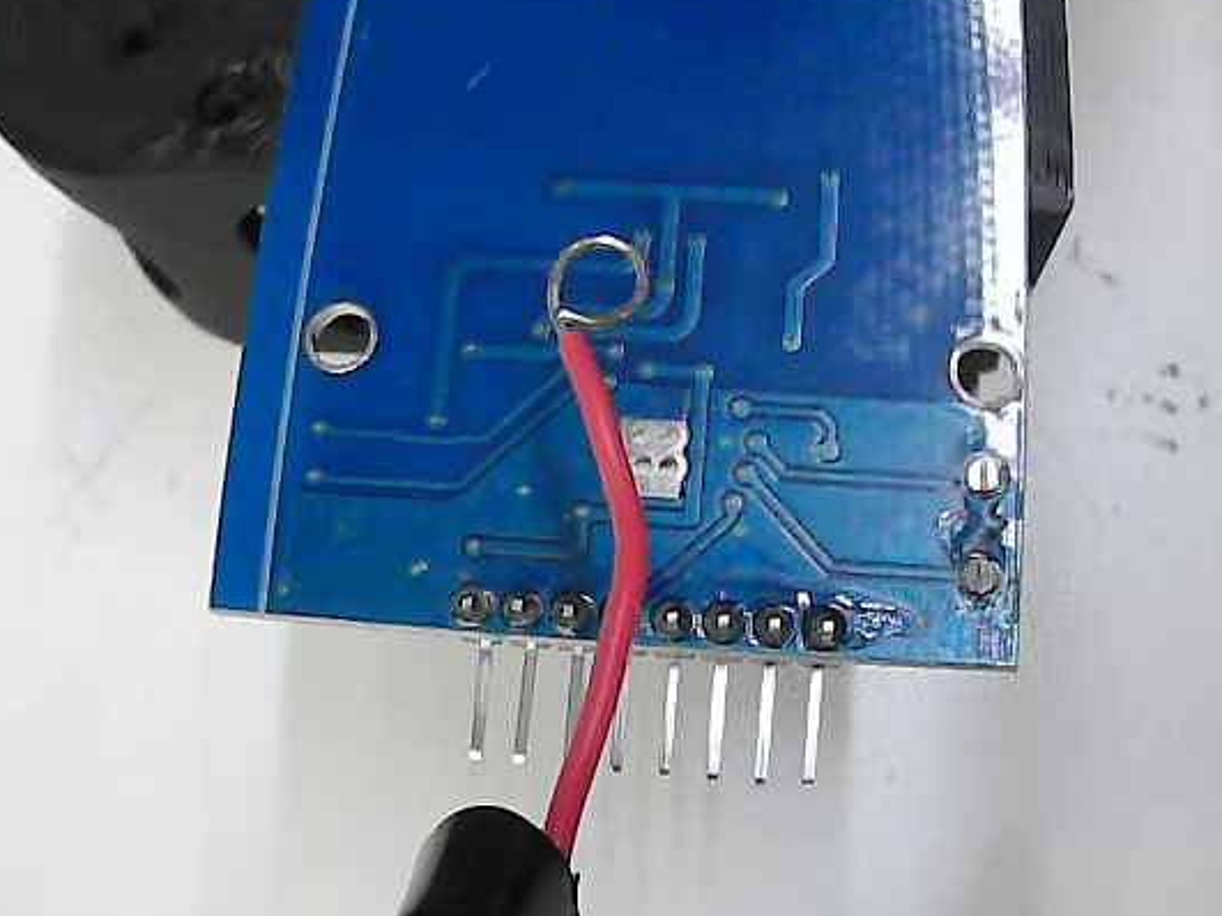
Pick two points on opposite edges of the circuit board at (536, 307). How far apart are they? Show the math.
True size ≈ 8.7 cm
Edges: (255, 302), (1025, 317)
Size in pixels = √((1025 - 255)² + (317 - 302)²) = 770 px
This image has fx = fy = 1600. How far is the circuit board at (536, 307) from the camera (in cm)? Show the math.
Depth = focal length · true size / size in pixels = 1600 · 8.7 / 770 = 18.1 cm
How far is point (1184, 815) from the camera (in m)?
0.232
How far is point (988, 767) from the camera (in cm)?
23.6
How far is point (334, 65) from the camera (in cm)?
18.2
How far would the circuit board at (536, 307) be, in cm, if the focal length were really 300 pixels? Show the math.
Depth = focal length · true size / size in pixels = 300 · 8.7 / 770 = 3.4 cm
